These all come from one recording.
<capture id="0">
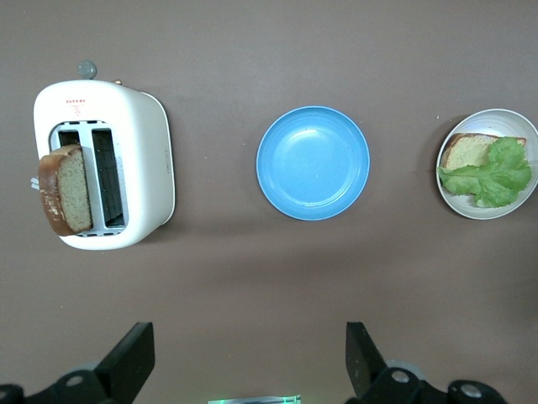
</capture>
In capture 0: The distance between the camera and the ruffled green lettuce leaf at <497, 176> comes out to 22.8 inches.
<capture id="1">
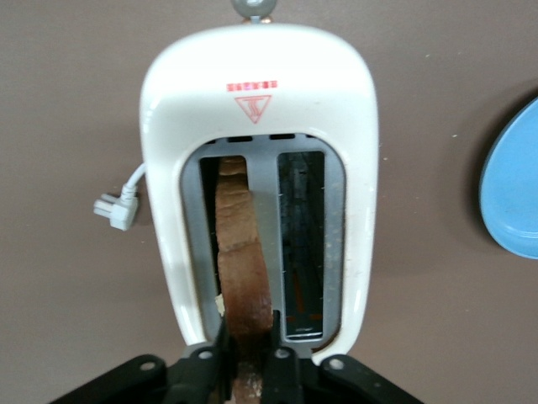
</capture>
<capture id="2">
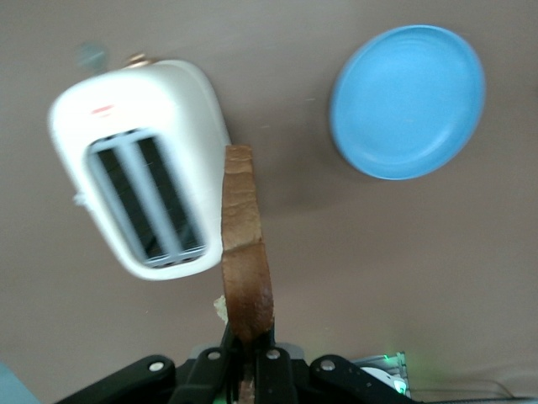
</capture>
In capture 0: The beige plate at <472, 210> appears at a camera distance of 24.0 inches.
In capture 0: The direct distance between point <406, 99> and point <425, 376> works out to 22.4 inches.
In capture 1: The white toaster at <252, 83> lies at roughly 6.0 inches from the camera.
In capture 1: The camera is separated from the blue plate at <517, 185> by 13.6 inches.
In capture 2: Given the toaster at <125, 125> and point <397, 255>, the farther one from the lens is point <397, 255>.
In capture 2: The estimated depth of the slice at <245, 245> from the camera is 5.7 inches.
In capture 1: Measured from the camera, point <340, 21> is 11.4 inches away.
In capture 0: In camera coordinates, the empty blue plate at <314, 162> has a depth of 23.0 inches.
